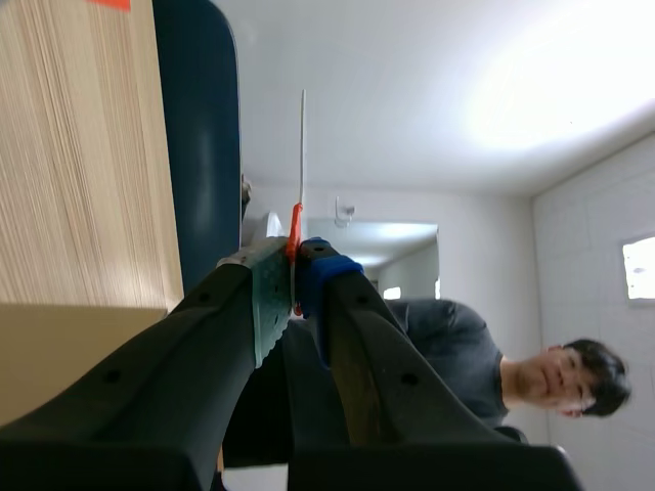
Let me know how far beyond pixel (x=582, y=456) pixel (x=509, y=293) sits along the viewing direction. (Unit: m)

0.45 m

What's the z-distance of pixel (x=179, y=84) from the camera, in m?

0.51 m

Does pixel (x=566, y=218) appear deeper in the image than pixel (x=631, y=321)? (Y/N)

Y

Estimate the real-world distance between pixel (x=631, y=321) and pixel (x=566, y=218). (Unit: m)

0.74 m

Pixel (x=473, y=398) — depth, in m?

1.01 m

